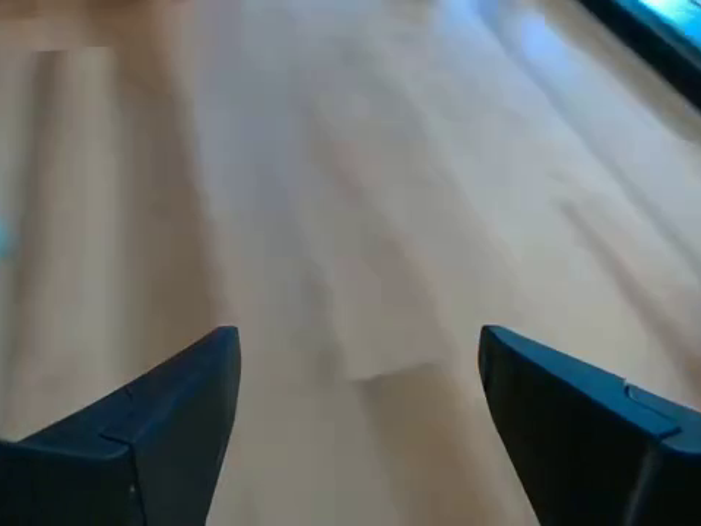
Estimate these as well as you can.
the surface at column 132, row 336 z-depth (cm): 18.3
the surface at column 675, row 120 vs the surface at column 611, row 348 closest: surface at column 611, row 348
distance the surface at column 196, row 92 to the surface at column 611, row 348 (cm): 25.4
the surface at column 196, row 92 distance from viewpoint (cm): 27.5
camera-to-surface at column 700, row 35 distance (cm): 34.5
